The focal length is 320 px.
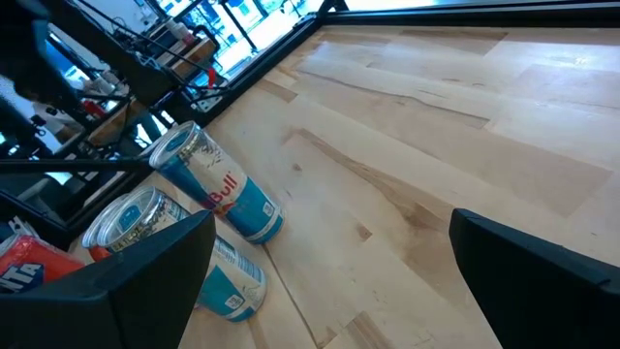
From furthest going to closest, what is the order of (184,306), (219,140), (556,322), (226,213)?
(219,140) → (226,213) → (184,306) → (556,322)

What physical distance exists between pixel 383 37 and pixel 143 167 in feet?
1.83

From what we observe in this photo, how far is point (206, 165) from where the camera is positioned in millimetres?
266

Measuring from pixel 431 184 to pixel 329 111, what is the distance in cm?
21.5

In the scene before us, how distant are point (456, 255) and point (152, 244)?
0.299 feet

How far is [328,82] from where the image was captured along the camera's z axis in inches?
20.20

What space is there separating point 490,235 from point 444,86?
30.1 cm

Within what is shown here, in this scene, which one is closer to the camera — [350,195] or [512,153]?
[512,153]

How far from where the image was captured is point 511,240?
0.08 meters

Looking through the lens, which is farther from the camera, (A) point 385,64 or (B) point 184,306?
(A) point 385,64

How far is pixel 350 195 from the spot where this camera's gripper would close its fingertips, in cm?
20.6

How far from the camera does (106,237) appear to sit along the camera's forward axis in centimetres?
20.9

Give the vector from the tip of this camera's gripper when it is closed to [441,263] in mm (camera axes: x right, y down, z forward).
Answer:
(82, 43, 110)

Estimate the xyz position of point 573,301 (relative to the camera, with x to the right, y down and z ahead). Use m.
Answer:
(0.053, 0.025, 0.063)

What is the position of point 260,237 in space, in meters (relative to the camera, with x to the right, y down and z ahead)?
(-0.048, 0.063, 0.324)

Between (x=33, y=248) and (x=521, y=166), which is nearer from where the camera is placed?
(x=521, y=166)

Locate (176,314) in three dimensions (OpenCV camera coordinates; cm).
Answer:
(-3.5, 3.7, 8.4)

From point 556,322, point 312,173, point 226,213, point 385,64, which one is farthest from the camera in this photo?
point 385,64

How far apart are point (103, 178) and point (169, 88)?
0.31 metres

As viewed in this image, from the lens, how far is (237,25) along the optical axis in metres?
3.34

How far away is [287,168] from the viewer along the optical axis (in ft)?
1.33

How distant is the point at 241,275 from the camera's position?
0.26 metres

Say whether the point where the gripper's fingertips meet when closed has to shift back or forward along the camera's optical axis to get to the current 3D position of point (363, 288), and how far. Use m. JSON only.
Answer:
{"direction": "forward", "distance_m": 0.130}

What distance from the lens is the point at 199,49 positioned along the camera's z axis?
1.88 m

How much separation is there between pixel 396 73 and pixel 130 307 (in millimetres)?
419

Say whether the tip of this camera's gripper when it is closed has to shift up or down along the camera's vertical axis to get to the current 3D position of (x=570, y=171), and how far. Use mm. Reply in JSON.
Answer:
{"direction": "up", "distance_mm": 21}

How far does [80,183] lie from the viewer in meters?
0.74
